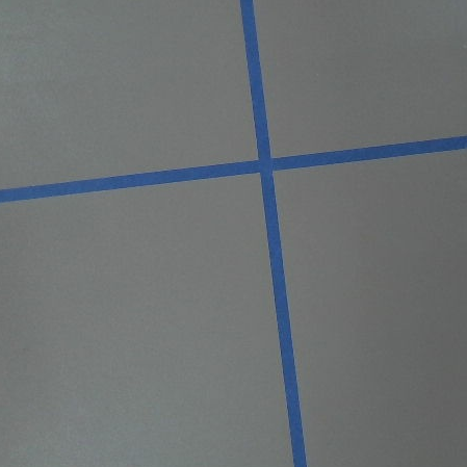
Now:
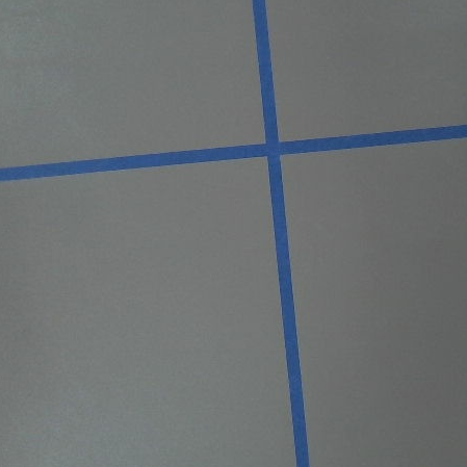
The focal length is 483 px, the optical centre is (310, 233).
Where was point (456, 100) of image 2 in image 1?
[445, 113]
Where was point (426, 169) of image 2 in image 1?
[418, 181]
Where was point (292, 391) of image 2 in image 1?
[290, 404]
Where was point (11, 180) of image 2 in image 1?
[9, 201]
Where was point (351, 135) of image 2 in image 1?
[342, 150]
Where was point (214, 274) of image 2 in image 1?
[210, 289]
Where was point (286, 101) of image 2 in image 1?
[278, 118]
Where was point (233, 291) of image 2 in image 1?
[229, 306]
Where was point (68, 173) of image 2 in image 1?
[64, 193]
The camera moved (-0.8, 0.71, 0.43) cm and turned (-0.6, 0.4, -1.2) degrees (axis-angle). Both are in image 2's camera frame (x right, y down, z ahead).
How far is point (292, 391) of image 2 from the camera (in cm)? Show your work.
Same point in image 1: (290, 404)
Lens distortion: small
Corrected for the turn = (290, 404) rotated by (0.6, -0.4, 1.2) degrees = (283, 398)
Parallax in x = 283 - 292 = -9 px, too small to triangulate
Depth by eye ≈ 38.8 cm
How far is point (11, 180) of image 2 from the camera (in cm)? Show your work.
Same point in image 1: (9, 201)
Lens distortion: small
Corrected for the turn = (9, 201) rotated by (0.6, -0.4, 1.2) degrees = (5, 189)
Parallax in y = 189 - 180 = 9 px, too small to triangulate
Depth by eye ≈ 38.0 cm
